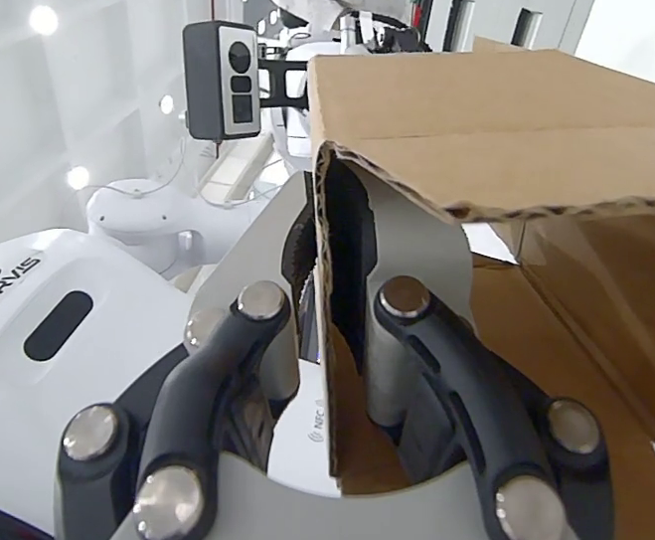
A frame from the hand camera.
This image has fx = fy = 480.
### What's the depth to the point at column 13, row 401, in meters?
0.364 meters.

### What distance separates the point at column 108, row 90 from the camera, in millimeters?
5322 millimeters.

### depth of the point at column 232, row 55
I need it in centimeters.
26.0 centimeters.

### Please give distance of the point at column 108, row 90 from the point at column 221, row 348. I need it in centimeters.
615.3 centimeters.

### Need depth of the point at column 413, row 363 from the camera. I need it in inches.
3.2 inches.

